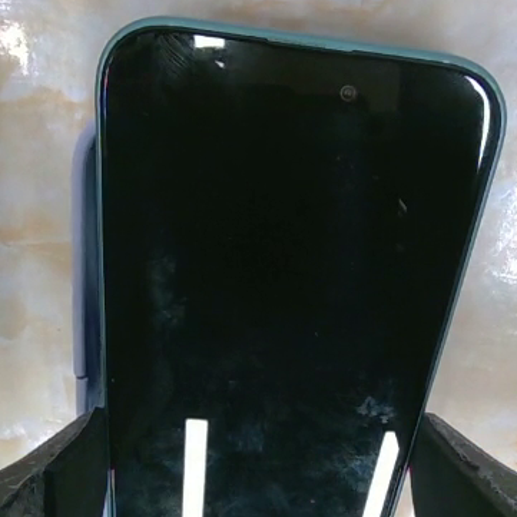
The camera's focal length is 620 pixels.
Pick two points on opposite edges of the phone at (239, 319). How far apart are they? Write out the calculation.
Actual size ≈ 7.2 cm
Endpoints: (101, 301), (440, 347)
Size in the image = sqrt((440 - 101)^2 + (347 - 301)^2) = 342 px
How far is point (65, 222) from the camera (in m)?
0.15
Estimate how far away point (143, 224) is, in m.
0.12
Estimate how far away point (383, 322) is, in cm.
12.7
